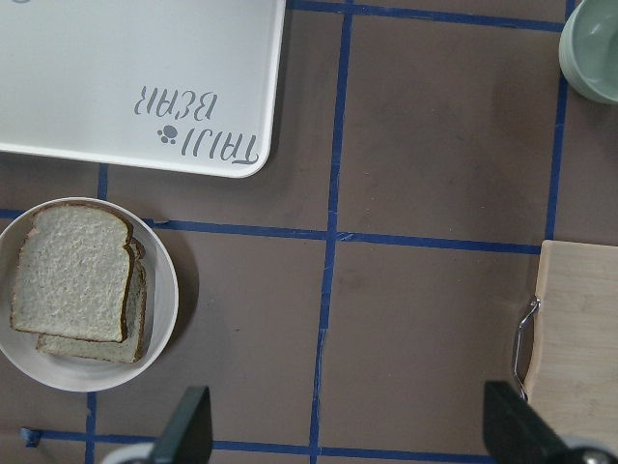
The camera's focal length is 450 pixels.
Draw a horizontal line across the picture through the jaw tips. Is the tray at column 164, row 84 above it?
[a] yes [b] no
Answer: a
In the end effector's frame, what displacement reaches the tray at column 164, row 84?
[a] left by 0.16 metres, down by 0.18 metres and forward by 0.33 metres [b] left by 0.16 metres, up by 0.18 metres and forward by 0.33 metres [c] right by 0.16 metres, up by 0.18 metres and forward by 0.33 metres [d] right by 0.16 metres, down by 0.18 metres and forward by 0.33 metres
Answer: b
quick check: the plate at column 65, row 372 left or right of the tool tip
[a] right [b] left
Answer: b
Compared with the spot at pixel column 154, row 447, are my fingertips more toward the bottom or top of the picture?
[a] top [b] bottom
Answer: a
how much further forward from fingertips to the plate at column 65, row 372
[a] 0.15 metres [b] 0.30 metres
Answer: b
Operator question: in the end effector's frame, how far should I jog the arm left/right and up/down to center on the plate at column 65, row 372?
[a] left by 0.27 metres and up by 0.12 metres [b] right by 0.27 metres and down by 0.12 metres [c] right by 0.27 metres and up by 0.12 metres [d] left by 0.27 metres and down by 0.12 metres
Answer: d
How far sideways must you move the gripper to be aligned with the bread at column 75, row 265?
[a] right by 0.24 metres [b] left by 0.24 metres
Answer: b
